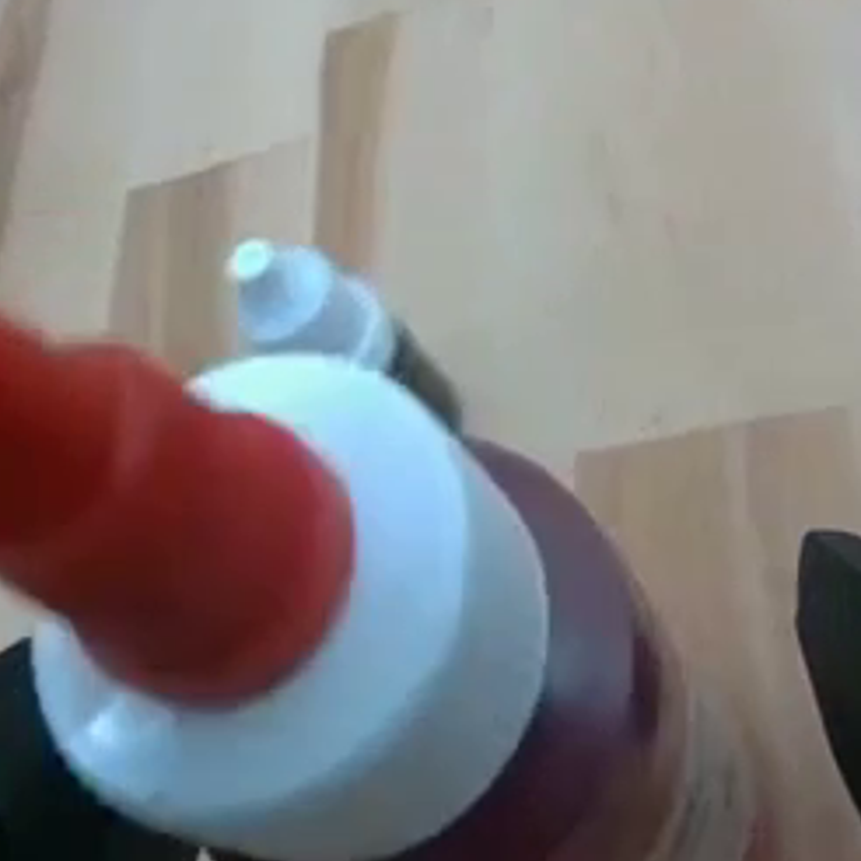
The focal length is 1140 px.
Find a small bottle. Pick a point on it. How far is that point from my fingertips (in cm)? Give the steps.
Where the fingertips would meet: pixel (522, 579), depth: about 10.9 cm
Small bottle: pixel (372, 691), depth: about 6.0 cm
Forward = object depth - fingertip depth = 6.0 - 10.9 = -4.9 cm
Right of the fingertips: about -1.3 cm
Down from the fingertips: about -0.2 cm
Distance = sqrt(forward^2 + right^2 + down^2) = sqrt((-4.9)^2 + (-1.3)^2 + (-0.2)^2) = 5.1 cm
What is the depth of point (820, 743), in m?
0.135
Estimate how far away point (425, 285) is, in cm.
18.9
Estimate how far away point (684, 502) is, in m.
0.155
